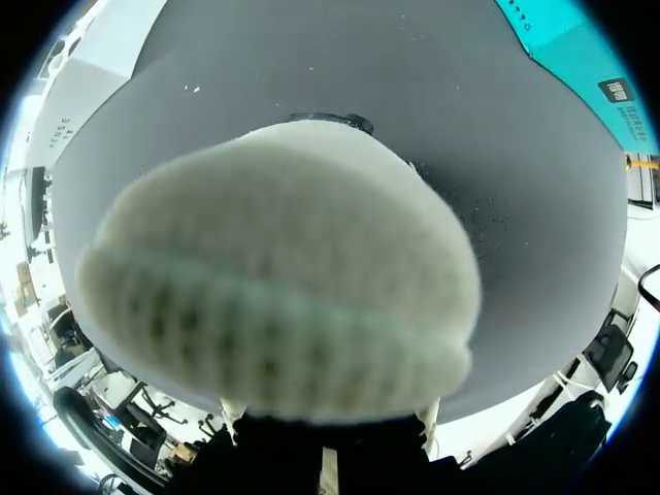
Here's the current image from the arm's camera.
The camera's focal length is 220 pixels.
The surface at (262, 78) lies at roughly 10.7 centimeters from the camera.
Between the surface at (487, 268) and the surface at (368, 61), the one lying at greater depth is the surface at (487, 268).
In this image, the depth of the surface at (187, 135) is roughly 11.7 centimeters.
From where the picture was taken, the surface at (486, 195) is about 11.6 centimeters away.
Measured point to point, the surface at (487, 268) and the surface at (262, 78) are 20.1 centimeters apart.
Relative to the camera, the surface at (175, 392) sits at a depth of 18.5 centimeters.
